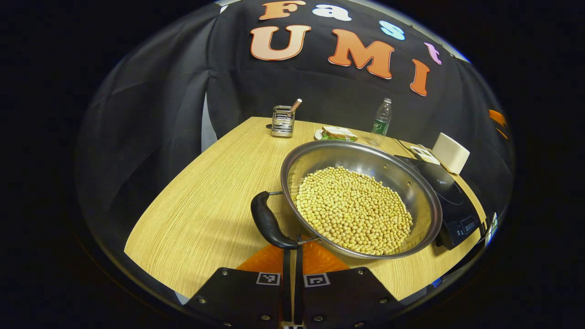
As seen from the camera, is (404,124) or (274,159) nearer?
(274,159)

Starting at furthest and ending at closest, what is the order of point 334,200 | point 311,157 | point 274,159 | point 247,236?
point 274,159 → point 311,157 → point 334,200 → point 247,236

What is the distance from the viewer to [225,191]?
23.4 centimetres

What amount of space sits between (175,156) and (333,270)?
2.570ft

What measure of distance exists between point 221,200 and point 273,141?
0.27 m

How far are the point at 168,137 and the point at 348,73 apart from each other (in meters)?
0.93

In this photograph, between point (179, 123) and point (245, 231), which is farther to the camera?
point (179, 123)

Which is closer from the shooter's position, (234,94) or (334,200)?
(334,200)

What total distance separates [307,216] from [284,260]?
10.9cm

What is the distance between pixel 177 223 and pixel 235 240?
10.2 cm

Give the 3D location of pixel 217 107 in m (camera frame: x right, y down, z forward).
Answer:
(-0.403, -0.366, 0.659)

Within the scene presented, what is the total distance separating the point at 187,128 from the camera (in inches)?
22.11

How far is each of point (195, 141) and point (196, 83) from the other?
0.34 m

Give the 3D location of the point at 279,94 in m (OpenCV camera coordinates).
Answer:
(-0.068, -0.428, 0.677)

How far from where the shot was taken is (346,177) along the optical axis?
28.5 centimetres

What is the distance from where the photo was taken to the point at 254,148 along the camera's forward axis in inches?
14.99

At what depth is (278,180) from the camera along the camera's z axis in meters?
0.28

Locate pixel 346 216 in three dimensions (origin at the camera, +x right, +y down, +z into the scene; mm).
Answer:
(83, 87, 200)

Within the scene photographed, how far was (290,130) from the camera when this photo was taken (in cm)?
45.8

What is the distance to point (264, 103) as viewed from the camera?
719 mm

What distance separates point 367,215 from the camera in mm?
206

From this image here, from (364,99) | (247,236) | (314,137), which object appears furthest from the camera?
(364,99)

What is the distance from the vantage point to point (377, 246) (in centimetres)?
14.9
